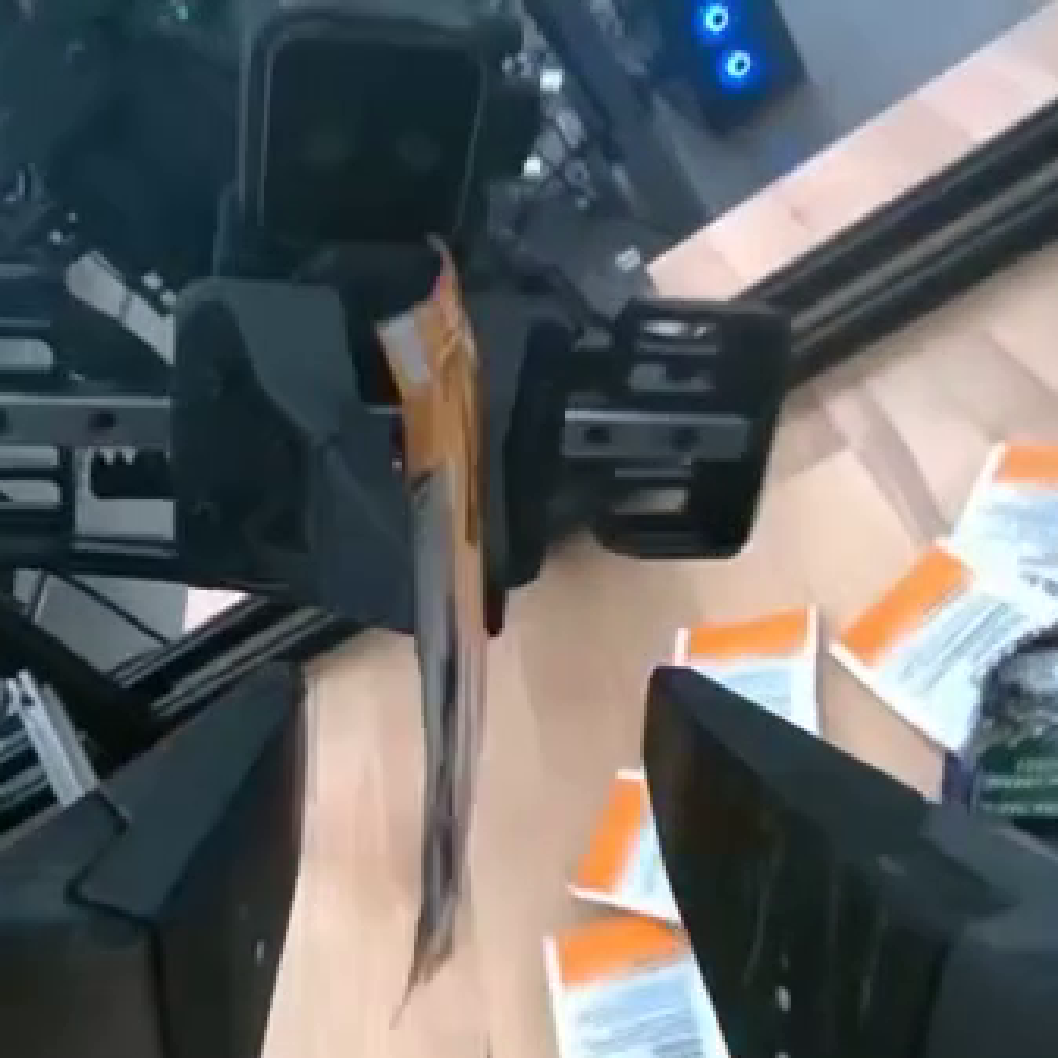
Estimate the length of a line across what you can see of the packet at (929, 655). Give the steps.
True size ≈ 6.4 cm
Opposite edges: (891, 704), (992, 575)
Size in pixels = √((992 - 891)² + (704 - 575)²) = 164 px
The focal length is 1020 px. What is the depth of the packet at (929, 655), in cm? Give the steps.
Depth = focal length × true size / size in pixels = 1020 × 6.4 / 164 = 39.8 cm
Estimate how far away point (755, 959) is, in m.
0.081
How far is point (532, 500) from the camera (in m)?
0.205
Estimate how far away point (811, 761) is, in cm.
8.0
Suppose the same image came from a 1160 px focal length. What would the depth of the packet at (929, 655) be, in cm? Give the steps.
Depth = focal length × true size / size in pixels = 1160 × 6.4 / 164 = 45.3 cm
